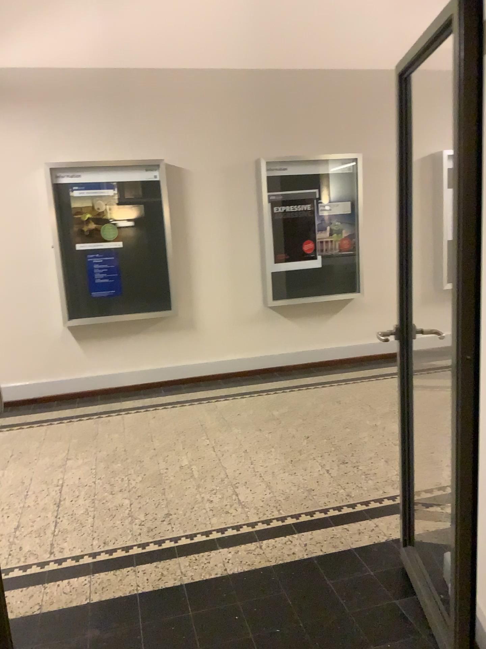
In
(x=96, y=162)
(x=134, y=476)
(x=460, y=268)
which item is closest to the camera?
(x=460, y=268)

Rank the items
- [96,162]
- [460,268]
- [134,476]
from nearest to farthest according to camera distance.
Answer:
[460,268] < [134,476] < [96,162]

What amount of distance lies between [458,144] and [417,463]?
2.01 metres

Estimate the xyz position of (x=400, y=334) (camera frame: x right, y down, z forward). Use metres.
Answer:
(0.66, 0.07, 2.26)

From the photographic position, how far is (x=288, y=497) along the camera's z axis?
10.0 feet

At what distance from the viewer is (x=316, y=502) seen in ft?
9.76

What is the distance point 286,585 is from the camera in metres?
2.30

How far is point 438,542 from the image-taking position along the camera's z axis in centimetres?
239

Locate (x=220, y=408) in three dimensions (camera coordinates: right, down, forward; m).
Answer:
(-0.19, 0.78, 4.65)

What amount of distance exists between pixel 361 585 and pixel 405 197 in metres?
1.61

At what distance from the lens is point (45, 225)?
4.93 m

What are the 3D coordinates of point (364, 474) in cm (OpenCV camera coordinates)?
(75, 95, 329)

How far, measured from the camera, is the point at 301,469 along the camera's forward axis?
11.2 ft

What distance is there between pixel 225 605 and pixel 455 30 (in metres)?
2.18

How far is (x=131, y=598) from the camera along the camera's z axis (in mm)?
2273

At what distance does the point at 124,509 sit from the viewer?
2990 millimetres

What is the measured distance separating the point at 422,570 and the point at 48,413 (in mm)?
3547

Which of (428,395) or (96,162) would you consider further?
(96,162)

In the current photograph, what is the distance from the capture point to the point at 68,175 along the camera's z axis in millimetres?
4988

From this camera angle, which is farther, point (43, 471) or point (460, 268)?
point (43, 471)

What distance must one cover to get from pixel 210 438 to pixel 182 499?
93 cm

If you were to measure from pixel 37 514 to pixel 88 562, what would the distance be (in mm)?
628

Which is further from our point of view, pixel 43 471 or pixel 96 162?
pixel 96 162
